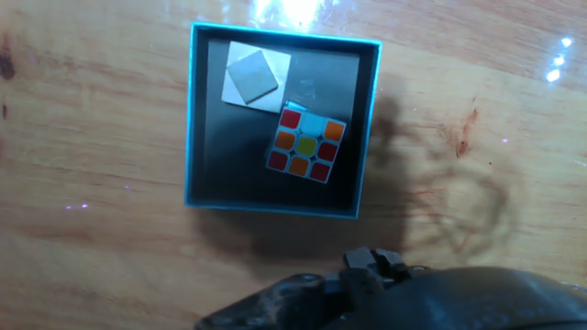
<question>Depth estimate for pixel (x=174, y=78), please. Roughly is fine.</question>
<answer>around 390mm</answer>
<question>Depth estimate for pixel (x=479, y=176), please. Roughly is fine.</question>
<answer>around 431mm</answer>
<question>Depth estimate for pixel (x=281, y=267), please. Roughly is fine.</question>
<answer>around 446mm</answer>
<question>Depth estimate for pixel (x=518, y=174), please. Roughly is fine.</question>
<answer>around 432mm</answer>
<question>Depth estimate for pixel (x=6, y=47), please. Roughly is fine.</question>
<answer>around 376mm</answer>
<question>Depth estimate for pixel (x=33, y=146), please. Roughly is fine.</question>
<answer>around 401mm</answer>
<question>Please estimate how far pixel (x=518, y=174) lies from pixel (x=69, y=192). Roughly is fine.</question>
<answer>around 457mm</answer>
